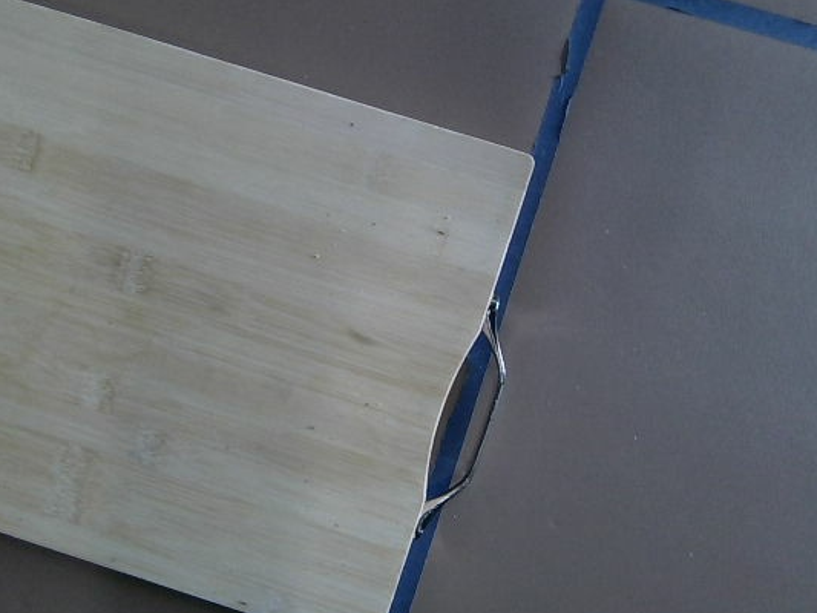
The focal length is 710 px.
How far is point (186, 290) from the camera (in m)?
0.324
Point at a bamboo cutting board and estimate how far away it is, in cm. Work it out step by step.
Pixel: (184, 284)
Endpoints: (51, 546), (204, 56)
Size in pixels = √((204 − 51)² + (546 − 56)²) = 513 px
True size ≈ 24.0 cm
Depth = focal length × true size / size in pixels = 710 × 24.0 / 513 = 33.2 cm
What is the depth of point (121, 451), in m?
0.331
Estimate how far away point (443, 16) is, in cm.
32.0
